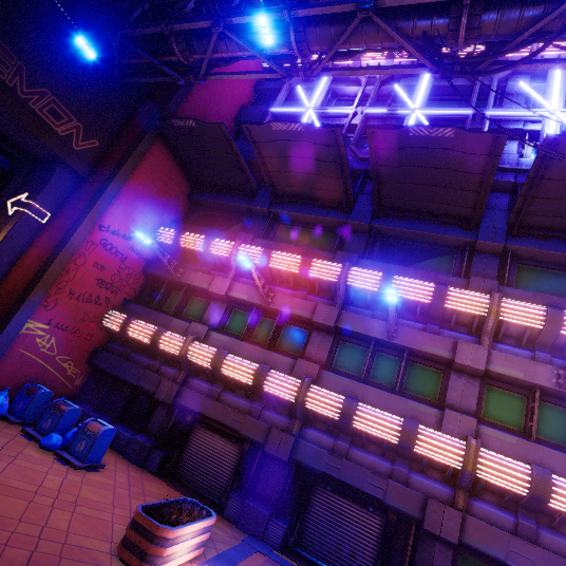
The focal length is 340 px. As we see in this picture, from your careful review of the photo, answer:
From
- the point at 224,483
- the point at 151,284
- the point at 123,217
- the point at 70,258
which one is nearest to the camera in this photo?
the point at 224,483

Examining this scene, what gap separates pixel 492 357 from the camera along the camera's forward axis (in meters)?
10.7

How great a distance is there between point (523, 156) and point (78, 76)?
62.2 feet

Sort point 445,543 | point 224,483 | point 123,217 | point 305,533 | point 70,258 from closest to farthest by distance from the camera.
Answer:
point 445,543, point 305,533, point 224,483, point 70,258, point 123,217

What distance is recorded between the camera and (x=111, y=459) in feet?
39.7

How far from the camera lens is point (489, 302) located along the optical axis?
35.9ft

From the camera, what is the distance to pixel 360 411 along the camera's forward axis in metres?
10.7

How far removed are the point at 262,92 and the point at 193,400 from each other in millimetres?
18747

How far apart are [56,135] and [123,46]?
4619 mm

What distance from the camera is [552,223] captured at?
11.4 m

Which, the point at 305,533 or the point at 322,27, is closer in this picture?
the point at 322,27

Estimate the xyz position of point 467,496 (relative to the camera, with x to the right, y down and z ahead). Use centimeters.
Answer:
(509, 587, 948)

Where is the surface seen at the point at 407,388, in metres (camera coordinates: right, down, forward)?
(4.29, 3.59, 11.74)

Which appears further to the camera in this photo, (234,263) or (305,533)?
(234,263)

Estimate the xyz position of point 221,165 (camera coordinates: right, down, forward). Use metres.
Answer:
(-2.97, -5.72, 16.14)

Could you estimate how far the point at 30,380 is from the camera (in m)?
13.4

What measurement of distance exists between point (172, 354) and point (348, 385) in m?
7.26

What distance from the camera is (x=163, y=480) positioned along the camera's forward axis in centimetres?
1216

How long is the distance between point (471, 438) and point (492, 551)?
2.62 m

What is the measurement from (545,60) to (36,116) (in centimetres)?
1702

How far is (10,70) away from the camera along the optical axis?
11918 millimetres

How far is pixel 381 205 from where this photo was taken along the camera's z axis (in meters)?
14.0

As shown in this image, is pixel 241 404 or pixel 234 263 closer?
pixel 241 404
